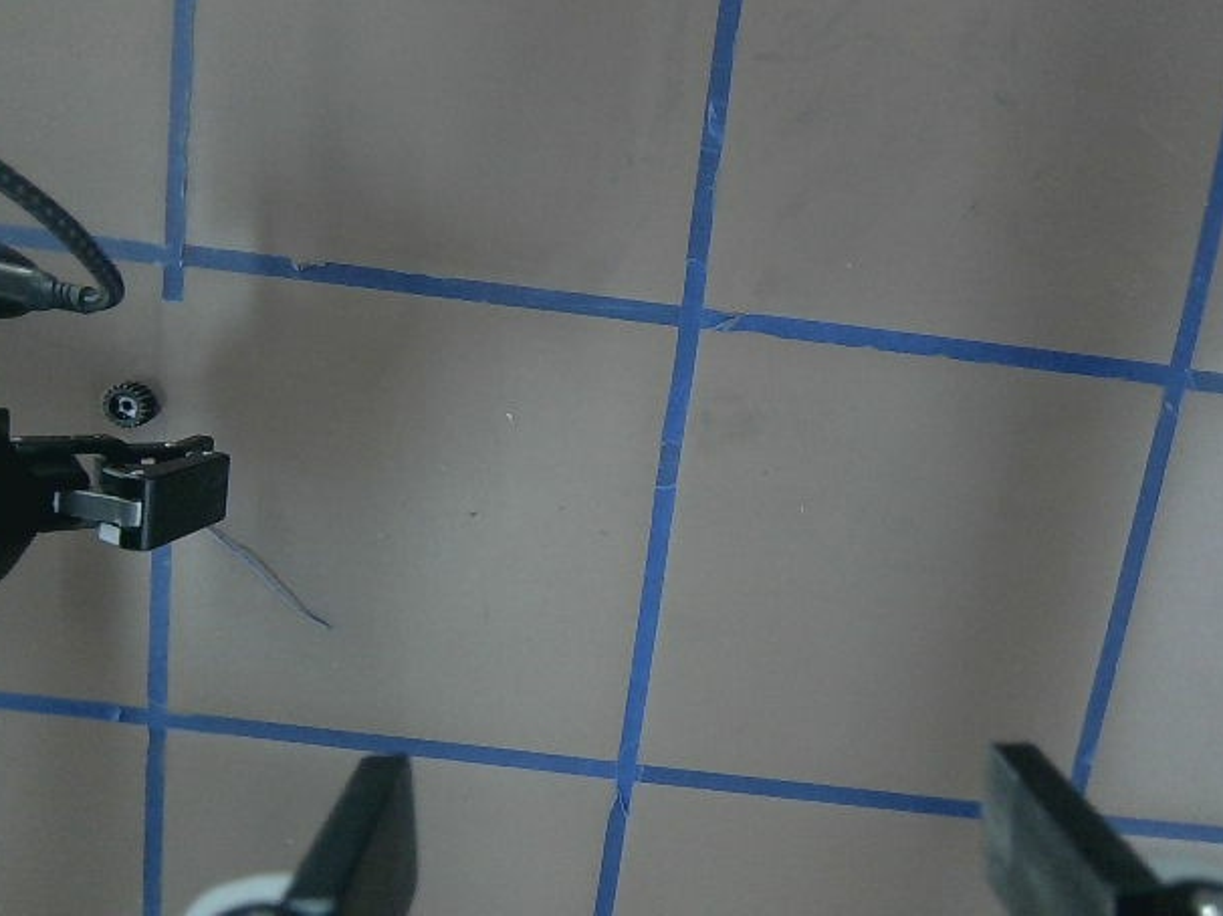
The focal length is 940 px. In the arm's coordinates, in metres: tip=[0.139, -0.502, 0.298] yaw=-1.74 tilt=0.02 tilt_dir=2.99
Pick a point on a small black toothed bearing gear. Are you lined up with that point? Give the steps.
Small black toothed bearing gear: pixel (132, 406)
Where the gripper would land: (649, 469)
Offset right in the picture: about -0.248 m
Offset up in the picture: about 0.038 m
Picture right, in the arm's axes = (cos(yaw), sin(yaw)) = (cos(-1.74), sin(-1.74)) = (-0.168, -0.986)
Picture up, in the arm's axes = (-sin(yaw), cos(yaw)) = (0.986, -0.168)
Move = offset right * picture right + offset up * picture up = -0.248 * (-0.168, -0.986) + 0.038 * (0.986, -0.168) = (0.079, 0.238) m
New position = tip + move = (0.139, -0.502) + (0.079, 0.238) = (0.218, -0.264) m
Length of the move = sqrt(0.079^2 + 0.238^2) = 0.251 m
Lined up (within 0.02 m)? 0.251 >= 0.02, so no
